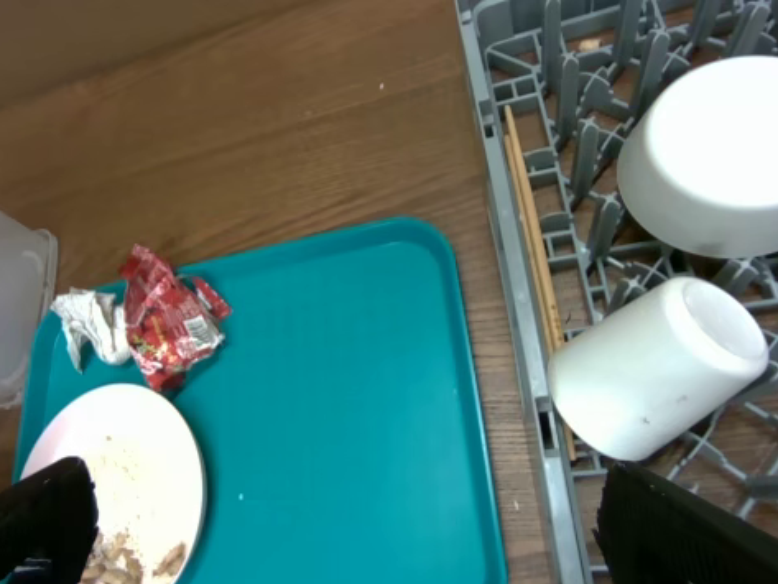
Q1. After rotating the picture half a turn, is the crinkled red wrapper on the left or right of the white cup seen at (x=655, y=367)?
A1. right

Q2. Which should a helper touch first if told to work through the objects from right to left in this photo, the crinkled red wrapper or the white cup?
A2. the white cup

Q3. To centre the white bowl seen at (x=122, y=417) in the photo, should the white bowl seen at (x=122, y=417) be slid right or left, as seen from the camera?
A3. right

